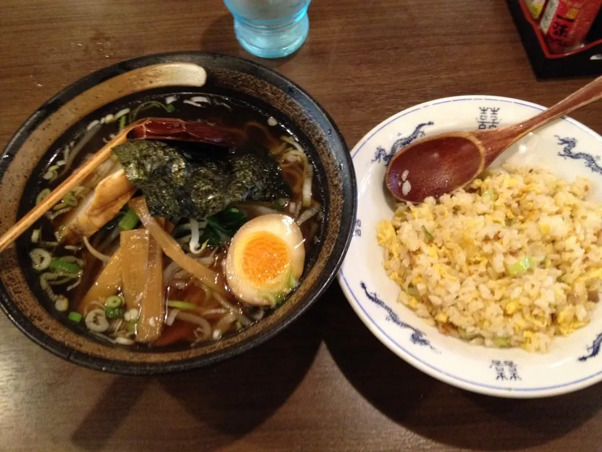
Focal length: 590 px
Guess how far the egg yolk at (264, 258) is from the lens.

about 12.7 inches

Checking: how far is the egg yolk at (264, 258) from point (502, 186)?

about 5.8 inches

Give me the range from the camera to the soft boiled egg half at (265, 260).

about 12.7 inches

What distance separates point (587, 265) from the camera?

about 12.7 inches

Tell me the distance from the camera to point (180, 280).

about 12.9 inches

I'd like the distance from the camera to point (404, 181).

about 13.8 inches

What's the straight distance from the soft boiled egg half at (265, 260) over to point (404, 181)?

about 3.9 inches

Measure how far point (180, 280) and point (587, 265) are from each other.

about 8.9 inches

